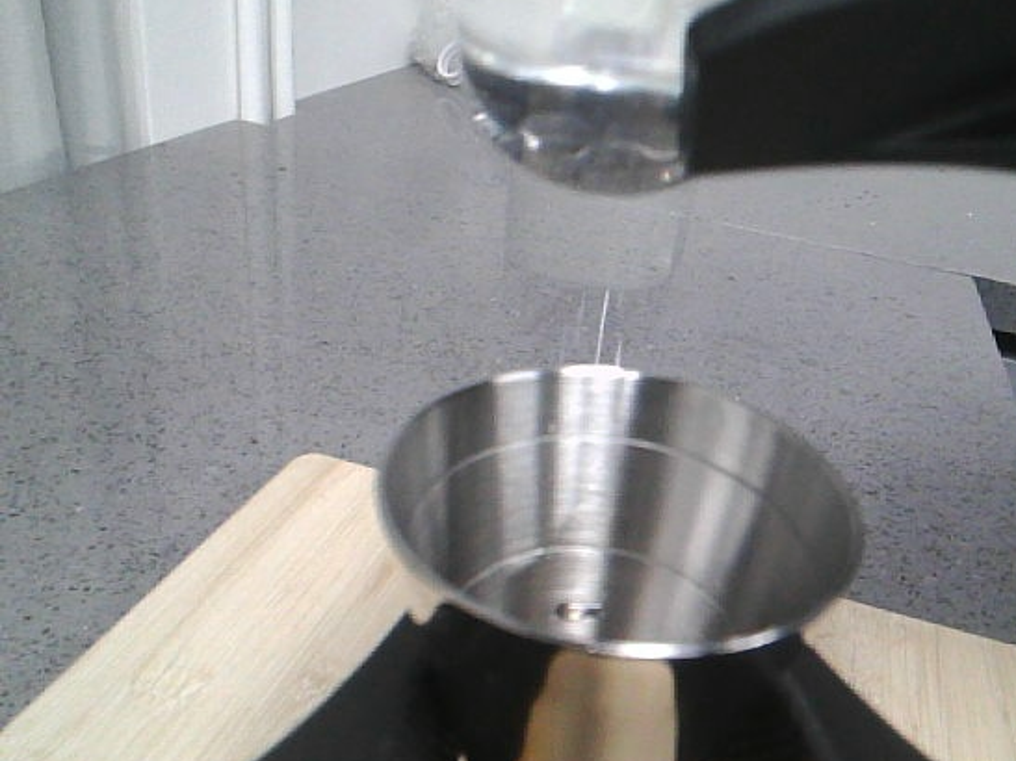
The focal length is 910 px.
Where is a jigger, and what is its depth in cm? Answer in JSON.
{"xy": [617, 531], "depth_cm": 12.0}
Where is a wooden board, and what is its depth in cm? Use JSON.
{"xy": [283, 602], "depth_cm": 28.4}
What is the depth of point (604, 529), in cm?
12.0
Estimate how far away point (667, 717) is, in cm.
8.0
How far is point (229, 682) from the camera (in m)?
0.254
